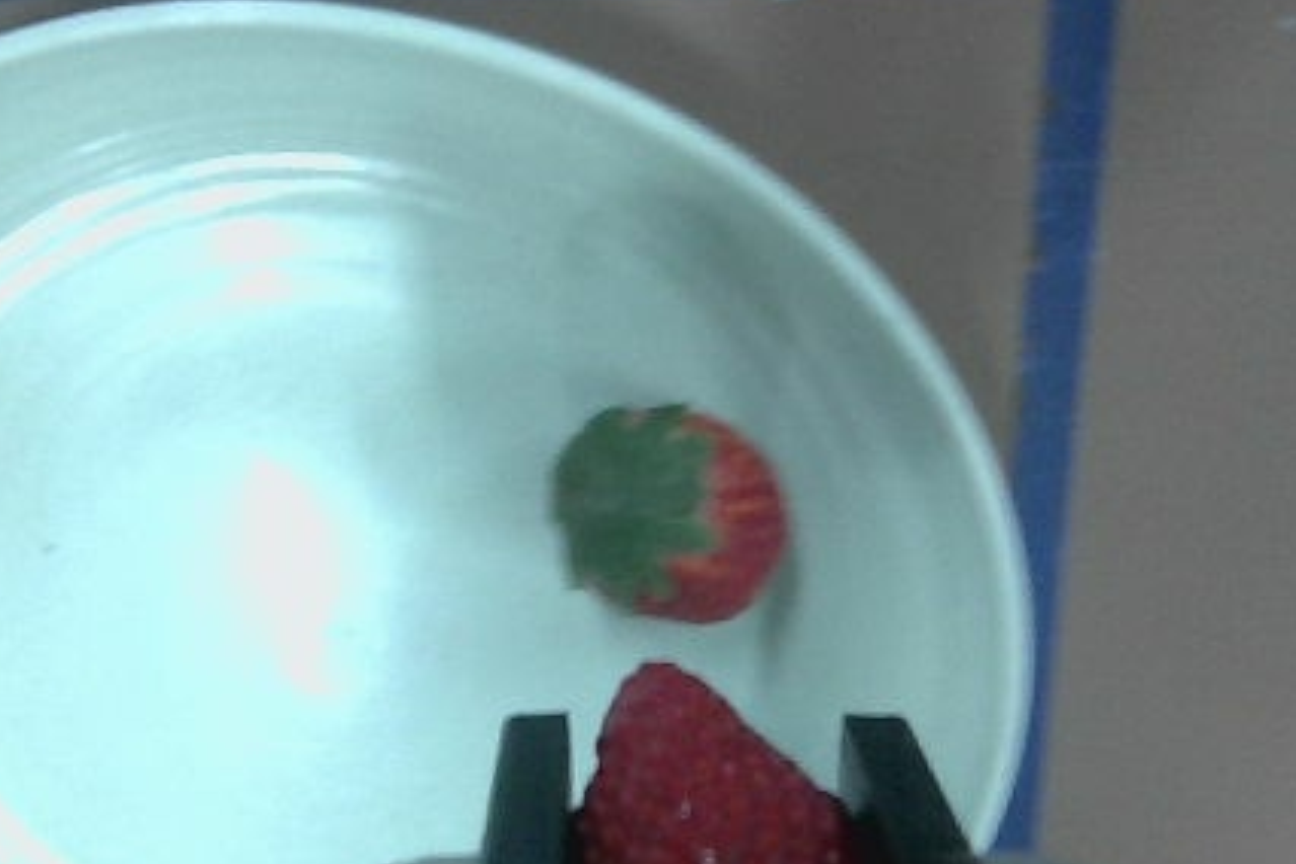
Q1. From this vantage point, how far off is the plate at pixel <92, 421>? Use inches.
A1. 8.0 inches.

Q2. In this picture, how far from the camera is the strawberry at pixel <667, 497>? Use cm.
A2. 18.6 centimeters.

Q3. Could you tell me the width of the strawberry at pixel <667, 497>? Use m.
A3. 0.031 meters.

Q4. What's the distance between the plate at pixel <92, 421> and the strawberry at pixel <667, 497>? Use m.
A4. 0.084 meters.

